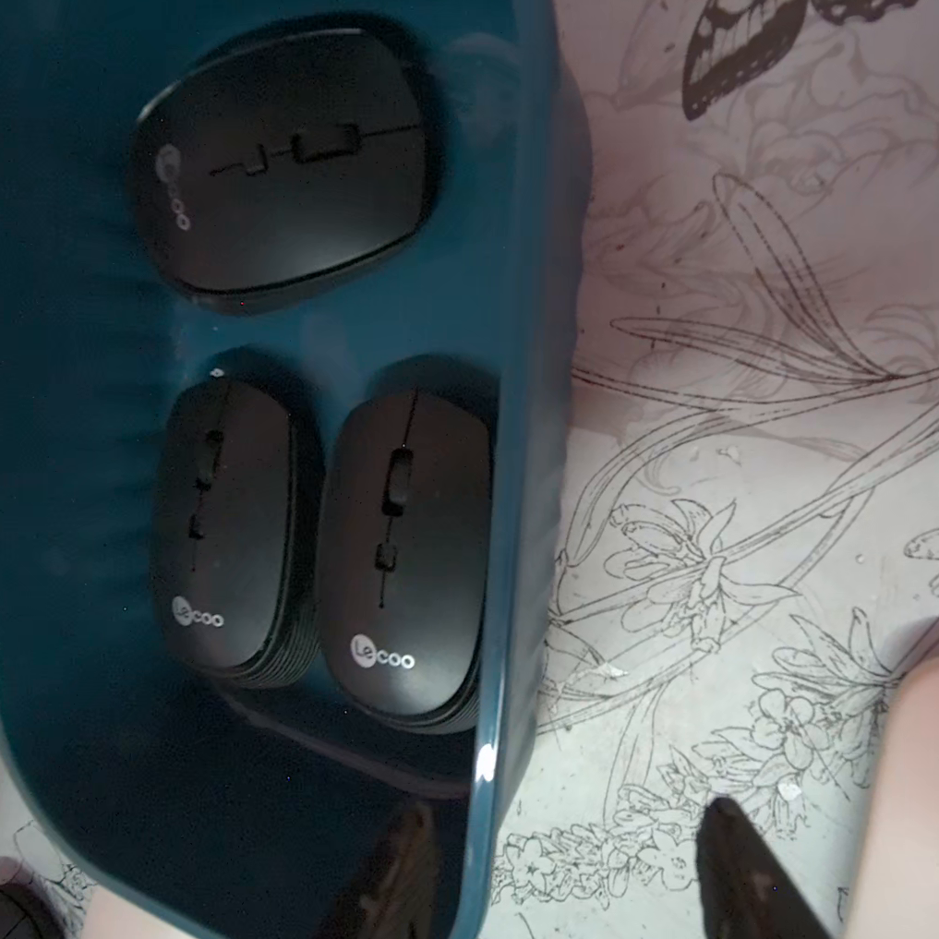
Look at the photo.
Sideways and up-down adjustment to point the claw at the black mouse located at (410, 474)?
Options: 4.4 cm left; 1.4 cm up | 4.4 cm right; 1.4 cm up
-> 4.4 cm left; 1.4 cm up
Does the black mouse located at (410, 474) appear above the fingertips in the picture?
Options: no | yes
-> yes
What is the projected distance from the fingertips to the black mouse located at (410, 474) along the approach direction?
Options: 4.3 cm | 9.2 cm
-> 9.2 cm
